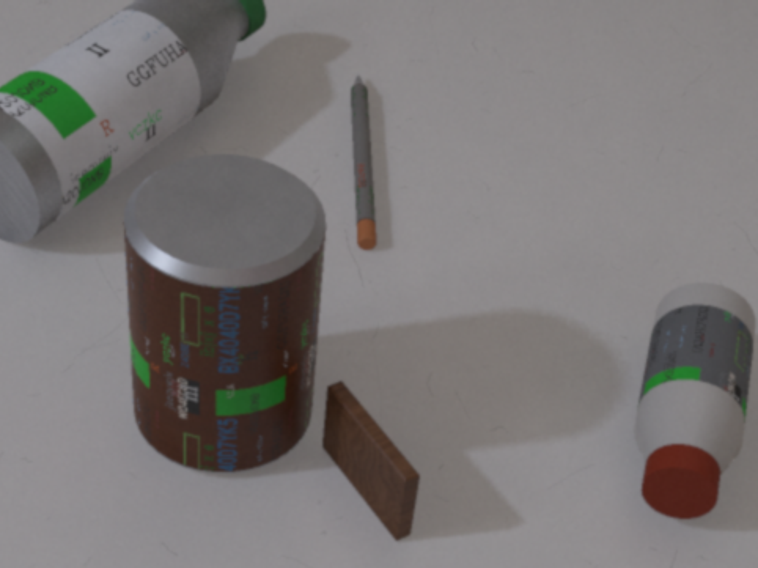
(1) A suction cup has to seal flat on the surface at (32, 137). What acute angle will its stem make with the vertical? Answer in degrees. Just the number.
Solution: 35
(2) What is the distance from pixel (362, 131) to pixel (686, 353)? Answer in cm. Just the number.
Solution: 23
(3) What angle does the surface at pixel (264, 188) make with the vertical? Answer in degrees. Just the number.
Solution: 90
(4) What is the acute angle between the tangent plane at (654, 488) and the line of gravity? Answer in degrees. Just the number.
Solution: 0
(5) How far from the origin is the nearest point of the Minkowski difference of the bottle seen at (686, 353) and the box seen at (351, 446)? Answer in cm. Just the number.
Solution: 9
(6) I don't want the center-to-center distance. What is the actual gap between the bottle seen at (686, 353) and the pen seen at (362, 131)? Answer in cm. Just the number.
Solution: 14
